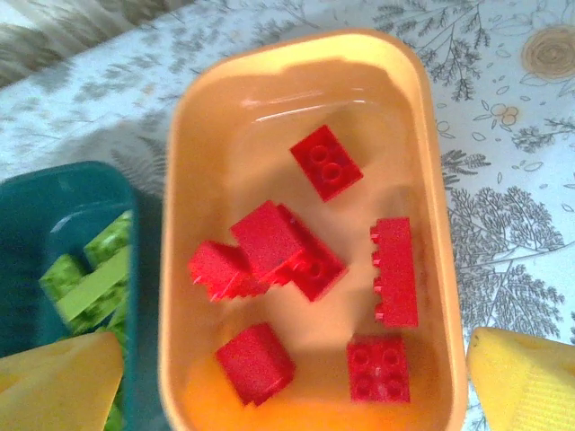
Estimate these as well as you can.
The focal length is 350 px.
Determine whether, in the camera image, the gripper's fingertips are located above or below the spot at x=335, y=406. Above.
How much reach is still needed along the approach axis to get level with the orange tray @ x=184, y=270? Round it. ~12 cm.
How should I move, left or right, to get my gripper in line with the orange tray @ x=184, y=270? Left.
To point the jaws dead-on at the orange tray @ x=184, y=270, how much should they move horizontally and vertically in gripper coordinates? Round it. 7 cm left and 6 cm down.
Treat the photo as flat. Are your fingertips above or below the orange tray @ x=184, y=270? Below.
